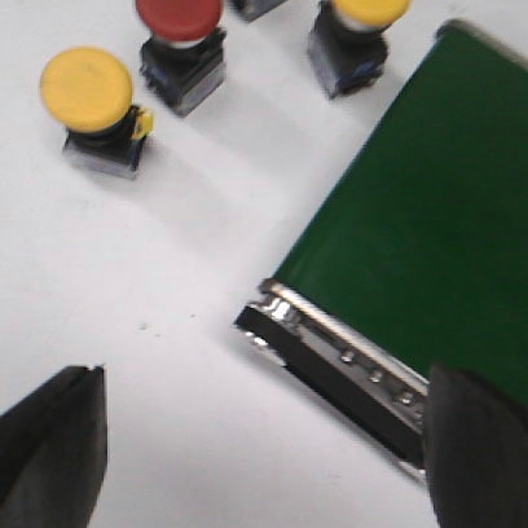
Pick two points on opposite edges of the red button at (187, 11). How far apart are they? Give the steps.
Real span ~ 3.6 cm
Opposite edges: (137, 11), (221, 11)
Span in pixels = 221 - 137 = 84 px
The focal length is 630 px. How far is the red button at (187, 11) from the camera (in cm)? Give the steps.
Depth = focal length * real span / span in pixels = 630 * 3.6 / 84 = 27.0 cm
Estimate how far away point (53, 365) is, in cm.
30.8
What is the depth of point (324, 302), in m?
0.26
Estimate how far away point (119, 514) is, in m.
0.30
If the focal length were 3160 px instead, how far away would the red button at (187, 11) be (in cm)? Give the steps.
Depth = focal length * real span / span in pixels = 3160 * 3.6 / 84 = 135.4 cm
